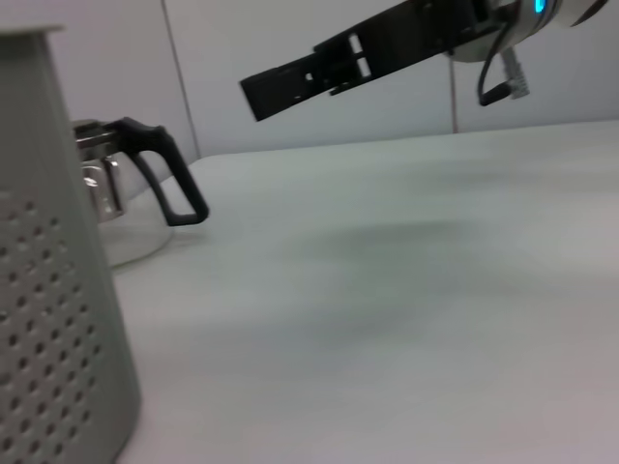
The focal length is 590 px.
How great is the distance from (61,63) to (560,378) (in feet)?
1.845

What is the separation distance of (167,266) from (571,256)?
1.026ft

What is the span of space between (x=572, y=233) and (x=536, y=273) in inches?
2.85

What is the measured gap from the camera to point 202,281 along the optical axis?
1.507 ft

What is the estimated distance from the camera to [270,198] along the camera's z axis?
25.14 inches

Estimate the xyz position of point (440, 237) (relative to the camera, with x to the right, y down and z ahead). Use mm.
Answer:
(109, 1, 469)

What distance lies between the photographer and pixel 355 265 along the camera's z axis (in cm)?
44.4

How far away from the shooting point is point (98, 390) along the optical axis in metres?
0.258

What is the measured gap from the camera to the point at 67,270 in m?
0.243

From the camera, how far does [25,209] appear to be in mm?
222

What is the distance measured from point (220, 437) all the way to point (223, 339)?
0.092 metres

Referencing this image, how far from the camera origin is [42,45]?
0.236 metres

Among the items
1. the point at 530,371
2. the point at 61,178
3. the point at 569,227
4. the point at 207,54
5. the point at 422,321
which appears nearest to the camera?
the point at 61,178

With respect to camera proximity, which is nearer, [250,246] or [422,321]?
[422,321]

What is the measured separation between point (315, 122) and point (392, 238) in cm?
40.7

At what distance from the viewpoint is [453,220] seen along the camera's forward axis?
1.632 feet

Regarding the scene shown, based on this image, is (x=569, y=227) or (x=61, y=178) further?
(x=569, y=227)

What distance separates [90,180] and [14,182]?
0.962ft

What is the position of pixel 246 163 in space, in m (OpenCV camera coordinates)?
(-0.079, -0.100, 0.813)

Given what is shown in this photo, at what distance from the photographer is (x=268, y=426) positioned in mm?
287

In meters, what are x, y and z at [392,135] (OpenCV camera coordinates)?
(0.125, -0.142, 0.830)

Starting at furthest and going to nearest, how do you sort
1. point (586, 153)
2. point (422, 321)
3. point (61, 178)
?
point (586, 153), point (422, 321), point (61, 178)

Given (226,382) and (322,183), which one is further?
(322,183)
